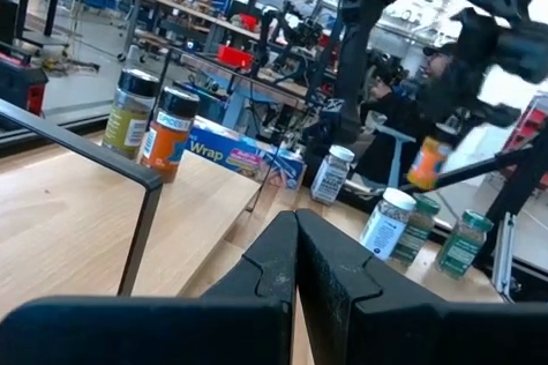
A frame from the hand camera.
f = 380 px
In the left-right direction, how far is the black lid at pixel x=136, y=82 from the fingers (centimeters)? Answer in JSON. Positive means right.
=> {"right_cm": -15}
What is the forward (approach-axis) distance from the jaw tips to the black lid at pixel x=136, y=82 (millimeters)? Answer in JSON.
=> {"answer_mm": 333}
